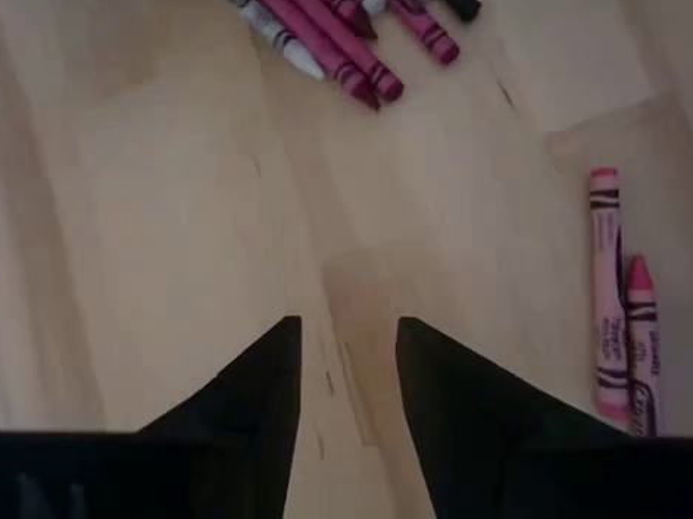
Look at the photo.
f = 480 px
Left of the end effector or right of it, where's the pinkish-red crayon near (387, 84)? right
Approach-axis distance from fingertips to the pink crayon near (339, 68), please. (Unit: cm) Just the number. 10.4
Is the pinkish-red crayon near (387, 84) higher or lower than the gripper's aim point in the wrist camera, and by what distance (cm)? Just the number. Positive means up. 5.6
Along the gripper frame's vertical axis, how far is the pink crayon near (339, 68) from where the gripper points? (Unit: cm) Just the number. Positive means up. 6.2
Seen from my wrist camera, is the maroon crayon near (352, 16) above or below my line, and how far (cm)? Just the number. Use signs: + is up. 8.1
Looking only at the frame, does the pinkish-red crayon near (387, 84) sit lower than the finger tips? no
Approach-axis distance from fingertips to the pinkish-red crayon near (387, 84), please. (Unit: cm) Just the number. 9.6
